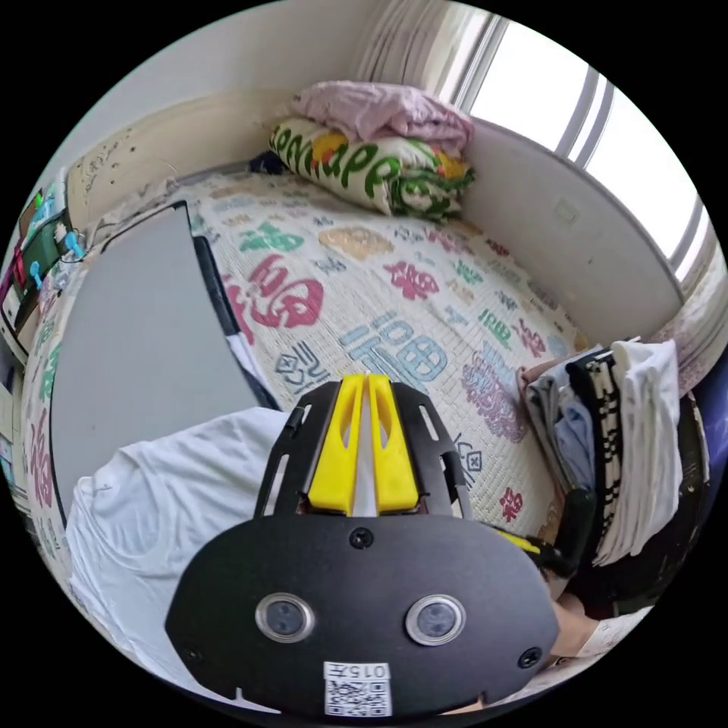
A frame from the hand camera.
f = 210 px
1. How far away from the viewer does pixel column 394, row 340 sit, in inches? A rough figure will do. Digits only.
26
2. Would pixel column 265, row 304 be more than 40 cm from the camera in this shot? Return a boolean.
true
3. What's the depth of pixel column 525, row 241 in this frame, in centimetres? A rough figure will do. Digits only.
109
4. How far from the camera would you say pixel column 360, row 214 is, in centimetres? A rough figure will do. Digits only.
101
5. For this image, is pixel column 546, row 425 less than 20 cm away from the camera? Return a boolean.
false
